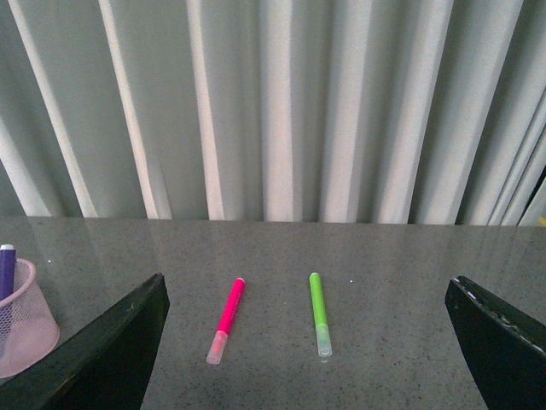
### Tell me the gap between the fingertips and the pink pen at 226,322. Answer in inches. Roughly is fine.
14

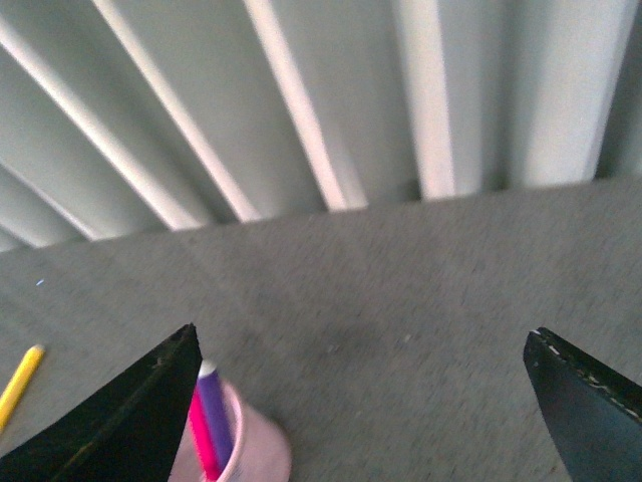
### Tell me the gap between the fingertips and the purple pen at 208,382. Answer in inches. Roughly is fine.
8

